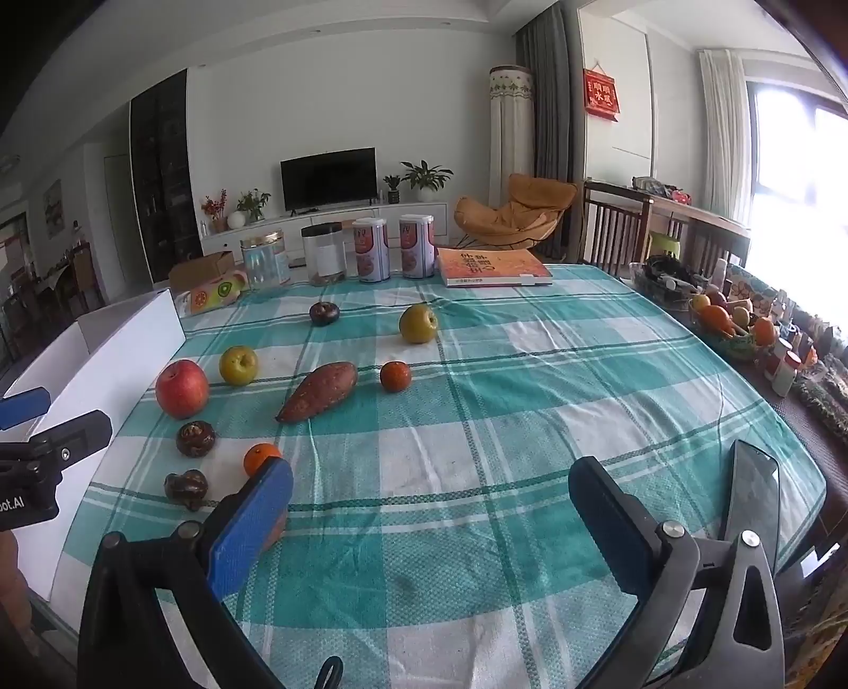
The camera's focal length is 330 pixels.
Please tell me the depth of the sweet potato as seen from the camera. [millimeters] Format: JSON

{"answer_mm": 297}

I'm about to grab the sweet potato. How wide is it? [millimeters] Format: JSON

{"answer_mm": 36}

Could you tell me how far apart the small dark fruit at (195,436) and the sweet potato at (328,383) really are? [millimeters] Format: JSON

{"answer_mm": 146}

